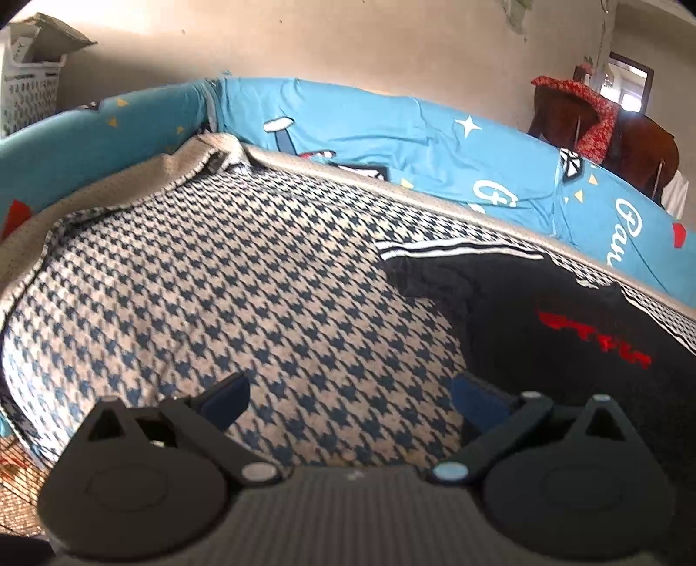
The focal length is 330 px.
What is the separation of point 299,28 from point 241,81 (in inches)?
13.48

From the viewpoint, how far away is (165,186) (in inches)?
16.73

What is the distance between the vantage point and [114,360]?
0.205 m

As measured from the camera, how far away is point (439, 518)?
0.150 feet

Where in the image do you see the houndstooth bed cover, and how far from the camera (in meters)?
(218, 283), 0.299 meters

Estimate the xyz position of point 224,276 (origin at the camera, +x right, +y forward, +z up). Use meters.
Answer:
(-0.131, 0.309, 0.025)

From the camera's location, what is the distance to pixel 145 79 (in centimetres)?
52.8

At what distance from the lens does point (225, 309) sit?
27.5 centimetres

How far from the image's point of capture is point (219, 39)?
566 millimetres

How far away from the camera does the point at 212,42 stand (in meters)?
0.563

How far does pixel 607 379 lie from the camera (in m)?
0.276

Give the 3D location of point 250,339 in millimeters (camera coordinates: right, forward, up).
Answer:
(-85, 257, -32)

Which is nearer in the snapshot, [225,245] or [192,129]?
[225,245]

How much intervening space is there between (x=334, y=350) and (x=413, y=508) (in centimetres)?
22.1

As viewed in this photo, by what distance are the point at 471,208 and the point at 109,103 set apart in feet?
2.042

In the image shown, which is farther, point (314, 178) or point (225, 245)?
point (314, 178)

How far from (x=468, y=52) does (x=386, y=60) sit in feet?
1.428

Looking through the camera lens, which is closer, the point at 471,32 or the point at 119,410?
the point at 119,410
